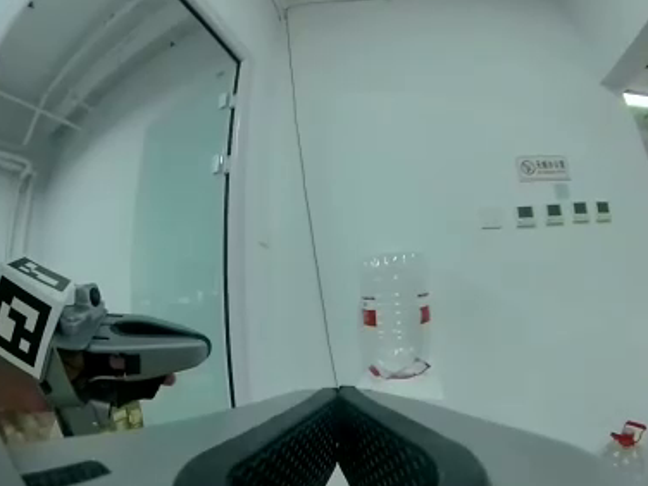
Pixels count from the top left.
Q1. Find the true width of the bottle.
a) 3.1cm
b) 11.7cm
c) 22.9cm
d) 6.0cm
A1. c

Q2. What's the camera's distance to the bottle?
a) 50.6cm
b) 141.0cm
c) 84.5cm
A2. c

